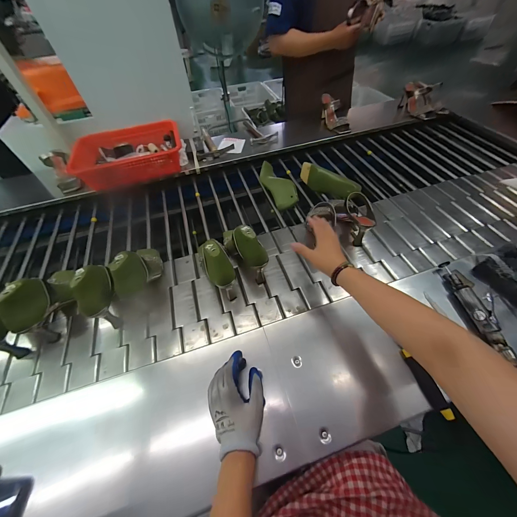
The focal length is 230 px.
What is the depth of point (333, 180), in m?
0.792
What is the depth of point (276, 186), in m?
0.816
